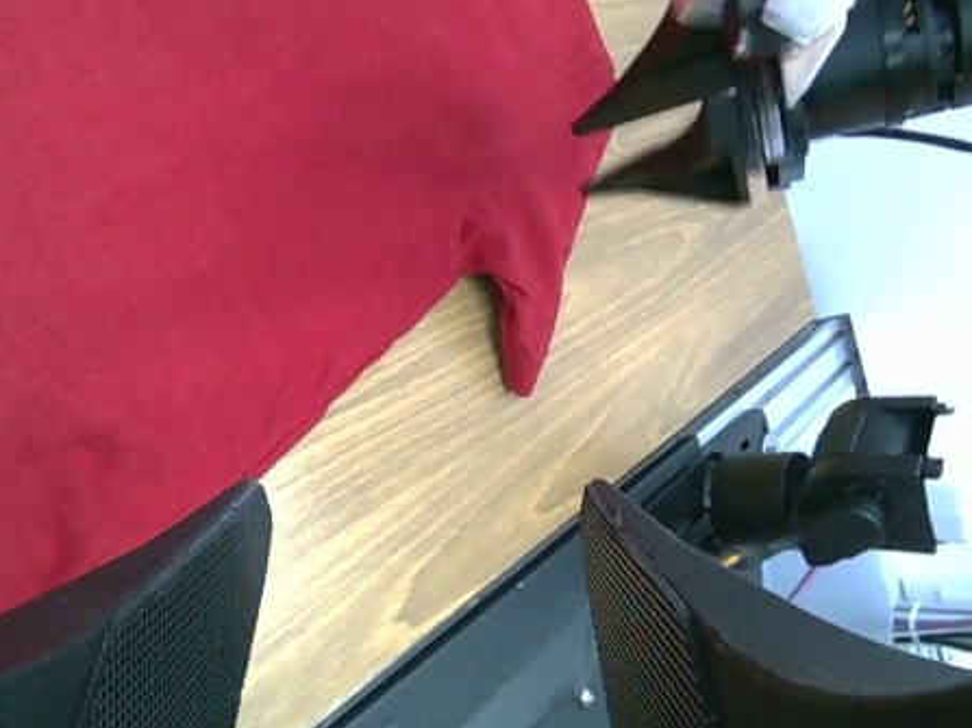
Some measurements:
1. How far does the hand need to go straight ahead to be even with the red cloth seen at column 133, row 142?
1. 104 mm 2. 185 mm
2. 185 mm
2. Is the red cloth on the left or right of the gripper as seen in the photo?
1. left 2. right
1. left
